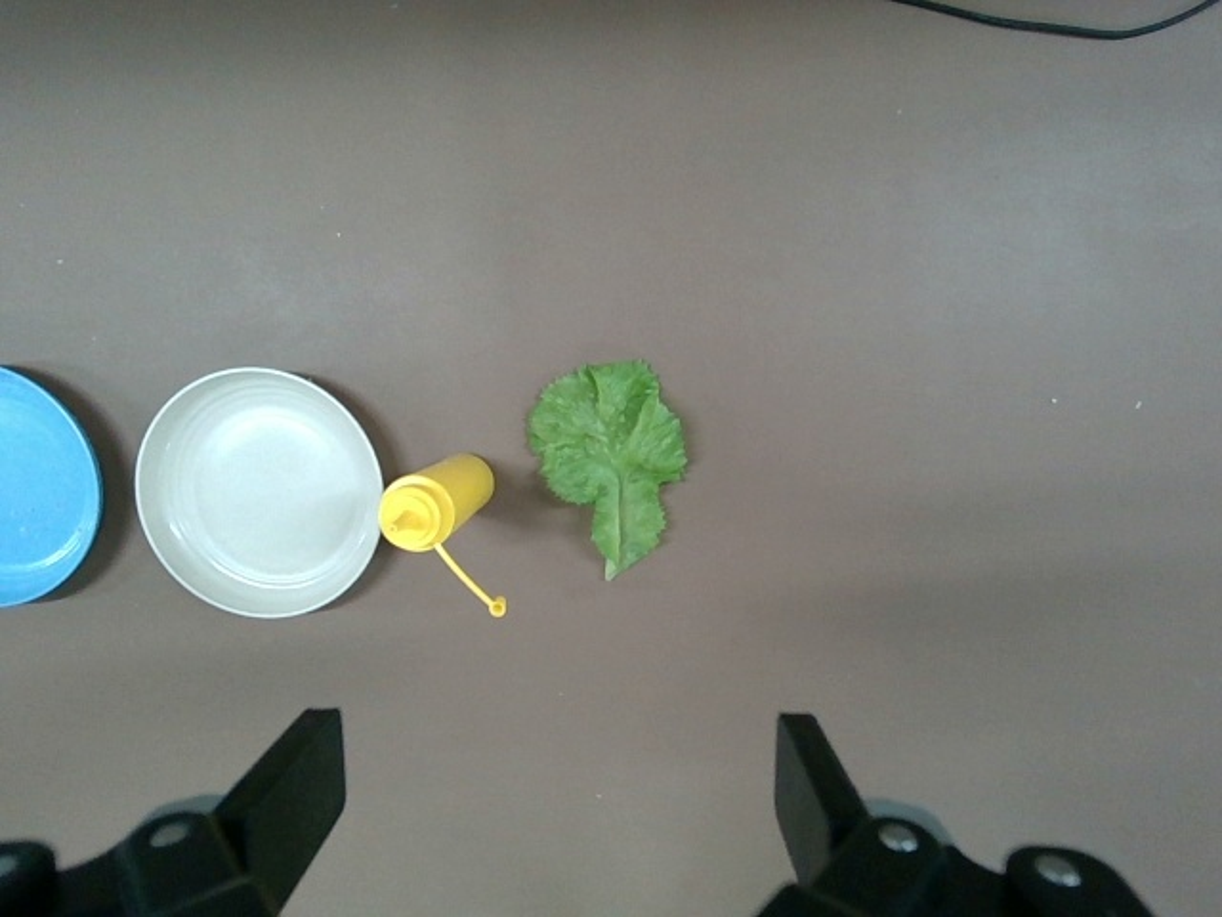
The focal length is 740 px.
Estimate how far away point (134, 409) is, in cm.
59.5
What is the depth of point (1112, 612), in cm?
59.1
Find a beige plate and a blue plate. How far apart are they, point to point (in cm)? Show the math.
Beige plate: at (260, 490), depth: about 59.4 cm
Blue plate: at (39, 488), depth: about 58.9 cm
Offset in the image plane: about 17.7 cm
Depth offset = 59.4 - 58.9 = 0.5 cm
Straight-line distance = sqrt(offset in the image plane^2 + depth offset^2) = sqrt(17.7^2 + 0.5^2) = 17.7 cm
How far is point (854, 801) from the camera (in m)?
0.116
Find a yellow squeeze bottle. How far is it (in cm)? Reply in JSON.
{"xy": [436, 505], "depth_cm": 44.6}
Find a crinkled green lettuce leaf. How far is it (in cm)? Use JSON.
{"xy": [611, 455], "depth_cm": 56.7}
